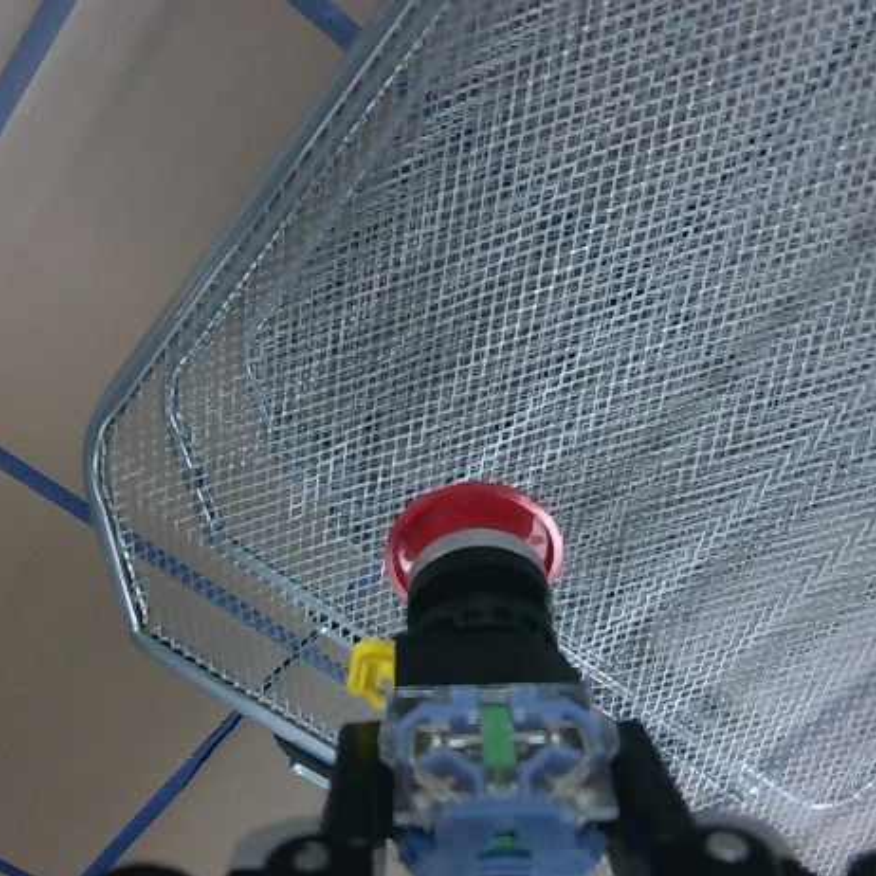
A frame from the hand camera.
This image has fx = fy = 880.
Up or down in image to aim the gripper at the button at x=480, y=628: up
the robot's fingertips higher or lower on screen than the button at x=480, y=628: lower
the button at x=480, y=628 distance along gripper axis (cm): 1.1
